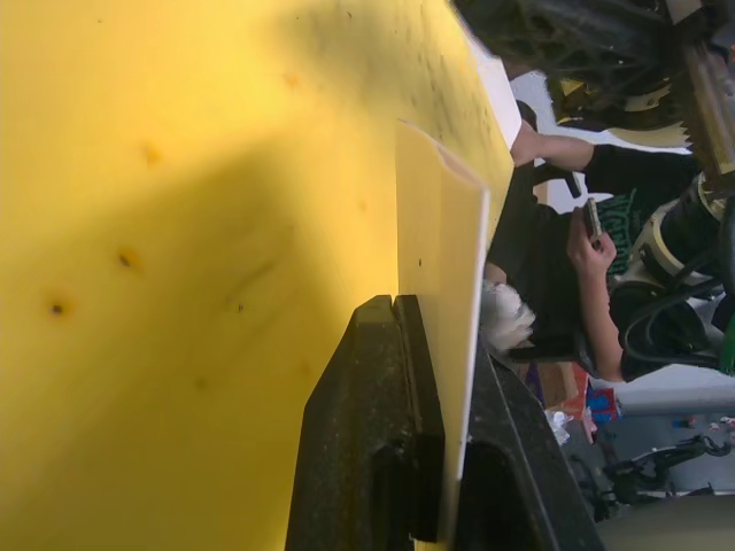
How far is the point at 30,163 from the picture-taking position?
7.6 centimetres

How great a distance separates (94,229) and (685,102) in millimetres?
158

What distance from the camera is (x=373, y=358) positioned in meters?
0.070

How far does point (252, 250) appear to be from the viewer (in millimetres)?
116

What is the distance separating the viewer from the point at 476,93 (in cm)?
33.4

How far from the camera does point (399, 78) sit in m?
0.225

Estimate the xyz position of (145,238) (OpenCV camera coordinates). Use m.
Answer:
(-0.045, -0.008, 0.091)

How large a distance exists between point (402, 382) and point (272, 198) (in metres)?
0.079

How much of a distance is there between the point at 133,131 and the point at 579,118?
0.158 m

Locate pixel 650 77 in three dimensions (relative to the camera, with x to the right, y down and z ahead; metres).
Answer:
(0.089, -0.063, 0.141)

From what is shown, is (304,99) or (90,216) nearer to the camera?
(90,216)

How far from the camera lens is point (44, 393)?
0.232 feet

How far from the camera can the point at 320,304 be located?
13.5 centimetres

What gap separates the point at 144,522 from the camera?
79 mm

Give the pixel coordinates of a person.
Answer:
(574, 230)

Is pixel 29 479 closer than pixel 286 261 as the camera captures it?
Yes

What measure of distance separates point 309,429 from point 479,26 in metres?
0.119

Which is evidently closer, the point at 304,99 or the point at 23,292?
the point at 23,292
